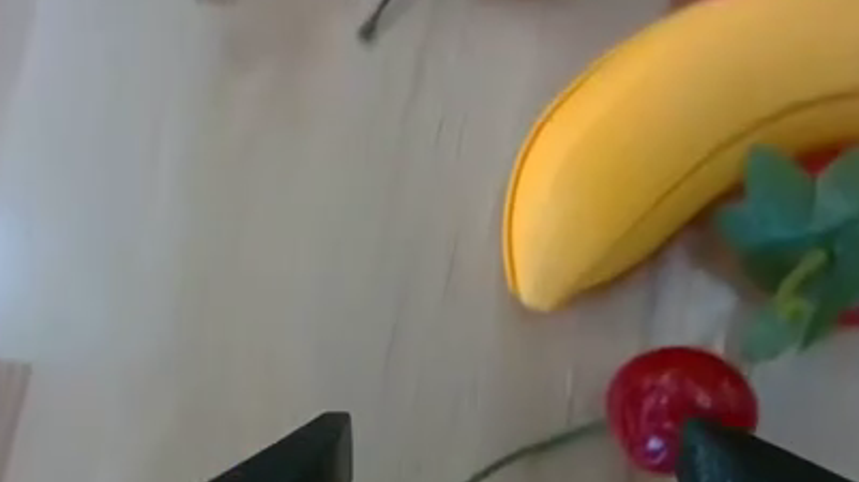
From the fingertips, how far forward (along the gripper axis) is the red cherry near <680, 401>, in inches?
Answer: Still 0.6 inches.
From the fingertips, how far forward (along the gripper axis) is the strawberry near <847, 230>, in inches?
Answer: Still 0.7 inches.
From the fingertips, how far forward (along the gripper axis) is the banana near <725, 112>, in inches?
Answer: Still 1.1 inches.
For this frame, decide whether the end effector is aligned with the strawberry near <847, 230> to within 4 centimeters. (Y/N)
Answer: N
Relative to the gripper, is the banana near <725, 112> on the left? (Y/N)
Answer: N
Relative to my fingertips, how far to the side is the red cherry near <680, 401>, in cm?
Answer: Should be 3.0 centimeters to the right.
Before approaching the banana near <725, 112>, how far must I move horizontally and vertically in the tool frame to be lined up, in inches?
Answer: Move the gripper 1.4 inches to the right and 1.9 inches up.
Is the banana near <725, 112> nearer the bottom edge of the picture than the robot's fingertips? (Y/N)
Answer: N.
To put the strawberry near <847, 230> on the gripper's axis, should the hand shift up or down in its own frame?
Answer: Move the gripper up.
